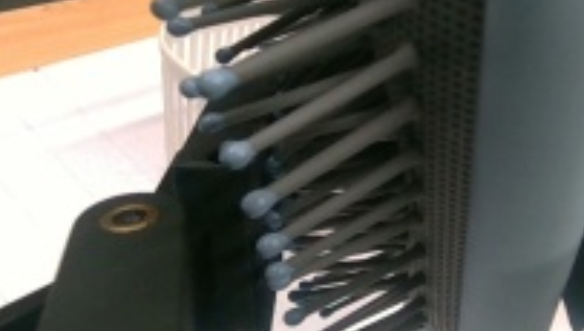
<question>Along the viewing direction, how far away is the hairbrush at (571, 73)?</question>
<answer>Around 2.3 in</answer>
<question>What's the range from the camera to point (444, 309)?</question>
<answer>Around 3.6 in</answer>
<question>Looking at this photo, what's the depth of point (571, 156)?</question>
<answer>Around 2.5 in</answer>
